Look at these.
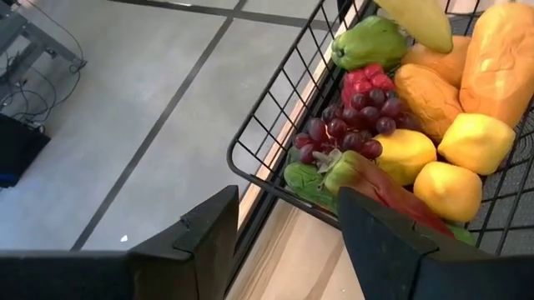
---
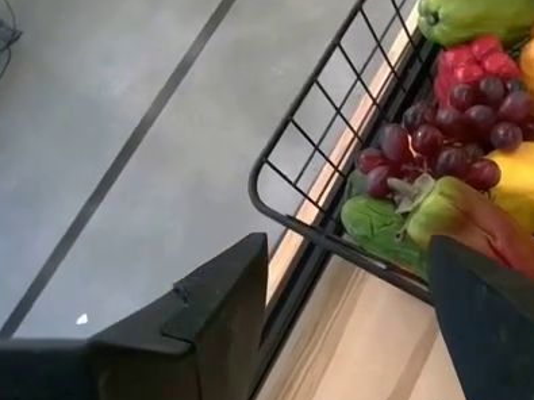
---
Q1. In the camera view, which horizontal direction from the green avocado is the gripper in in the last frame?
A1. left

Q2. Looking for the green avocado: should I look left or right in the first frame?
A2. right

